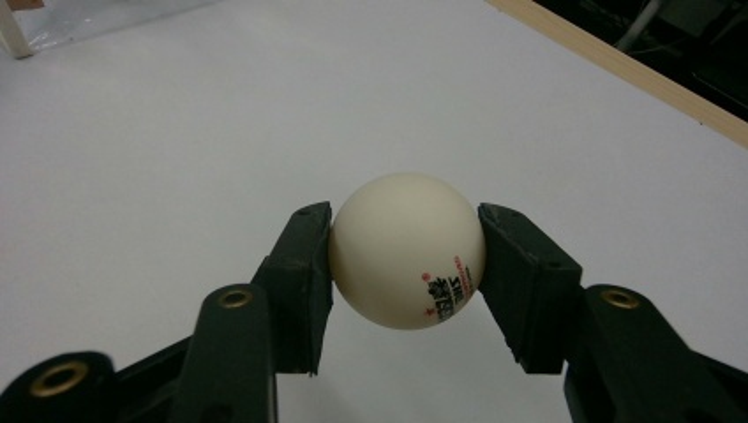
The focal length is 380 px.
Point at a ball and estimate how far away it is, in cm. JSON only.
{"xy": [406, 249], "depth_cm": 8.0}
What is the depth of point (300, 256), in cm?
7.5
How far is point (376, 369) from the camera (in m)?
0.170
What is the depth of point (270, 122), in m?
0.245
